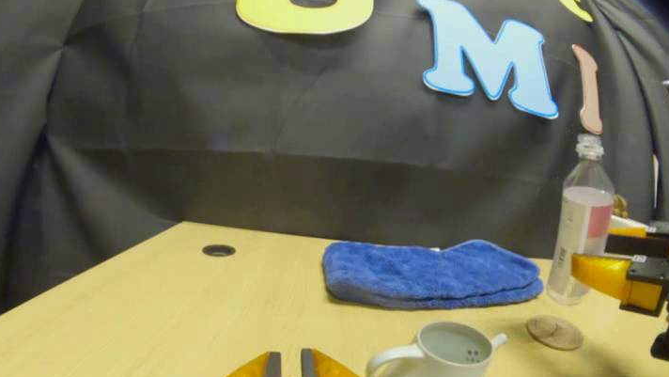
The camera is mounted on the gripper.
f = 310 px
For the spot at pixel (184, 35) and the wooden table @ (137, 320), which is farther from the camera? spot at pixel (184, 35)
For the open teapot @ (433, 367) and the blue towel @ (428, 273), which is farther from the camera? blue towel
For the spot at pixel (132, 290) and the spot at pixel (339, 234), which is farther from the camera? spot at pixel (339, 234)
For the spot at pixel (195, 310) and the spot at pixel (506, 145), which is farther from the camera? spot at pixel (506, 145)
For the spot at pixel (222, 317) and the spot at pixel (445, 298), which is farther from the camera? spot at pixel (445, 298)
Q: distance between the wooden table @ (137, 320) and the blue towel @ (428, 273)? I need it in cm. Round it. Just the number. 39
